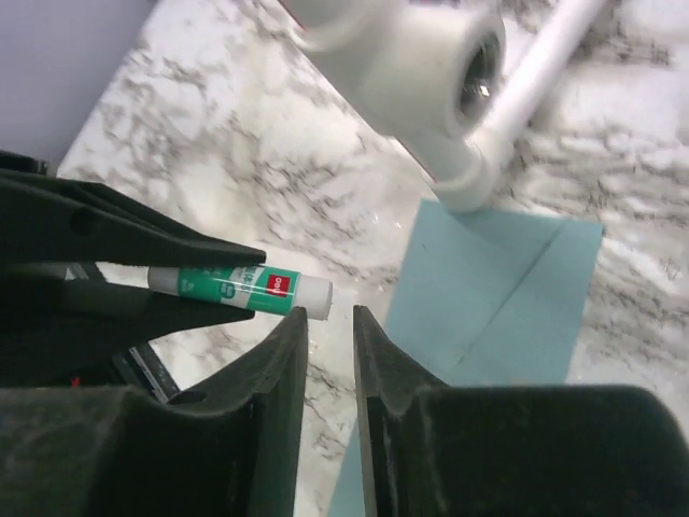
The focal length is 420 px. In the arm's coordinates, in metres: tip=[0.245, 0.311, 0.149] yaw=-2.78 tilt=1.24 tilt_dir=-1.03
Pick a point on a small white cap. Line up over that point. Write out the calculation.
Small white cap: pixel (314, 291)
Spot straight below the gripper: (441, 352)
Error right in the image ≈ -0.015 m
Error up in the image ≈ 0.014 m
Image right, in the arm's axes = (cos(yaw), sin(yaw)) = (cos(-2.78), sin(-2.78)) = (-0.935, -0.354)
Image up, in the arm's axes = (-sin(yaw), cos(yaw)) = (0.354, -0.935)
Move = error right · image right + error up · image up = -0.015 · (-0.935, -0.354) + 0.014 · (0.354, -0.935) = (0.019, -0.008) m
Target = tip + move = (0.245, 0.311) + (0.019, -0.008) = (0.264, 0.303) m
Distance to move = √(0.019² + (-0.008)²) = 0.021 m
Lined up already (within 0.02 m)? 0.021 ≥ 0.02, so no
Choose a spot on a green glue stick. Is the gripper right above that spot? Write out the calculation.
Green glue stick: pixel (254, 288)
Spot straight below the gripper: (441, 352)
Error right in the image ≈ -0.035 m
Error up in the image ≈ 0.015 m
Image right, in the arm's axes = (cos(yaw), sin(yaw)) = (cos(-2.78), sin(-2.78)) = (-0.935, -0.354)
Image up, in the arm's axes = (-sin(yaw), cos(yaw)) = (0.354, -0.935)
Move = error right · image right + error up · image up = -0.035 · (-0.935, -0.354) + 0.015 · (0.354, -0.935) = (0.038, -0.002) m
Target = tip + move = (0.245, 0.311) + (0.038, -0.002) = (0.283, 0.309) m
Distance to move = √(0.038² + (-0.002)²) = 0.038 m
Lined up (within 0.02 m)? 0.038 ≥ 0.02, so no
